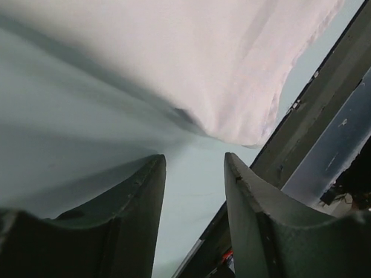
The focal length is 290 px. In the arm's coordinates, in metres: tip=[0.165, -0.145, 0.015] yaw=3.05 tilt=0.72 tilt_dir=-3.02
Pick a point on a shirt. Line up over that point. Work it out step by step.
Shirt: at (178, 19)
Spot straight below the gripper: (177, 147)
Error right in the picture ~ 0.004 m
Error up in the picture ~ 0.070 m
Picture right, in the arm's axes = (cos(yaw), sin(yaw)) = (cos(3.05), sin(3.05)) = (-0.996, 0.091)
Picture up, in the arm's axes = (-sin(yaw), cos(yaw)) = (-0.091, -0.996)
Move = error right * picture right + error up * picture up = 0.004 * (-0.996, 0.091) + 0.070 * (-0.091, -0.996) = (-0.010, -0.069) m
New position = tip + move = (0.165, -0.145) + (-0.010, -0.069) = (0.155, -0.214) m
Distance to move = sqrt((-0.010)**2 + (-0.069)**2) = 0.070 m
Lined up before the move (within 0.02 m)? 0.070 >= 0.02, so no
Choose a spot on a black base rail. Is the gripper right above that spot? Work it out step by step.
Black base rail: at (326, 94)
Spot straight below the gripper: (177, 147)
Error right in the picture ~ 0.179 m
Error up in the picture ~ -0.052 m, after correcting for the viewing angle (in raw pixels, the point is above the landing spot)
Picture right, in the arm's axes = (cos(yaw), sin(yaw)) = (cos(3.05), sin(3.05)) = (-0.996, 0.091)
Picture up, in the arm's axes = (-sin(yaw), cos(yaw)) = (-0.091, -0.996)
Move = error right * picture right + error up * picture up = 0.179 * (-0.996, 0.091) + (-0.052) * (-0.091, -0.996) = (-0.174, 0.068) m
New position = tip + move = (0.165, -0.145) + (-0.174, 0.068) = (-0.009, -0.077) m
Distance to move = sqrt((-0.174)**2 + 0.068**2) = 0.187 m
Lined up (within 0.02 m)? 0.187 >= 0.02, so no
